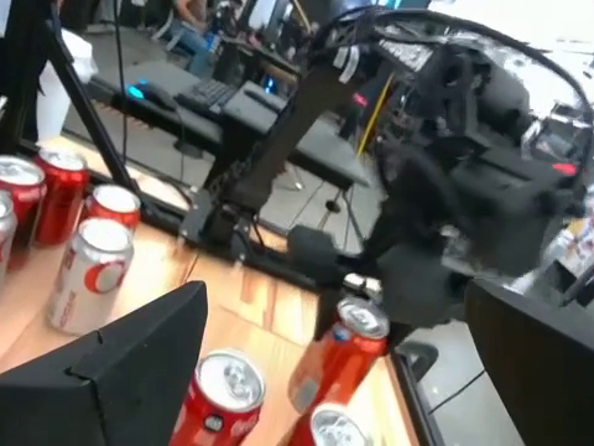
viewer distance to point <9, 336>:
40.9 centimeters
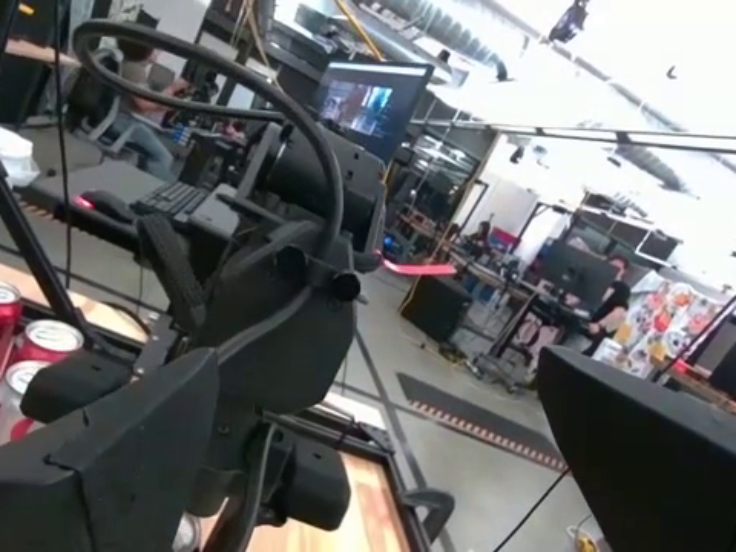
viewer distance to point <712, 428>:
6.9 centimeters
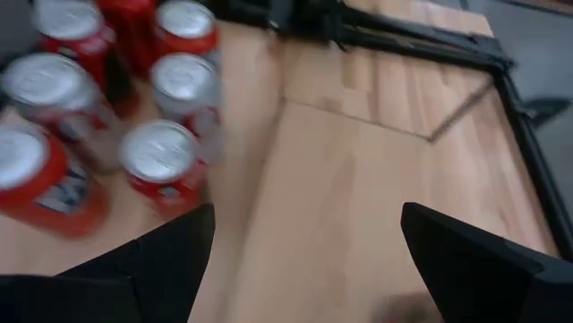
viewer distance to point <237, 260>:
31.3 centimeters
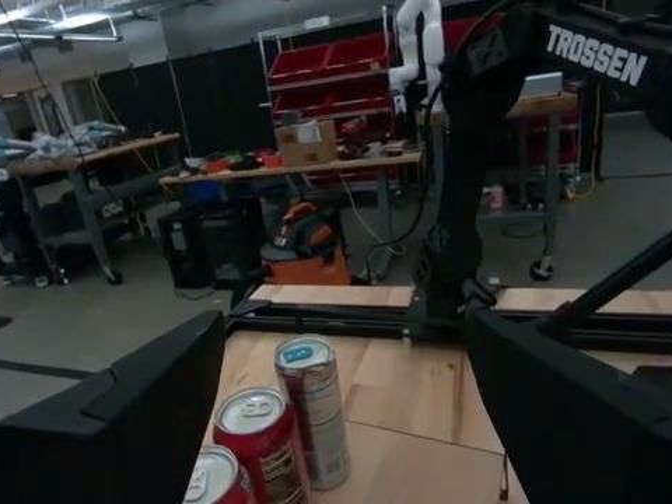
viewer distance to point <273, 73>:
454.9 centimeters
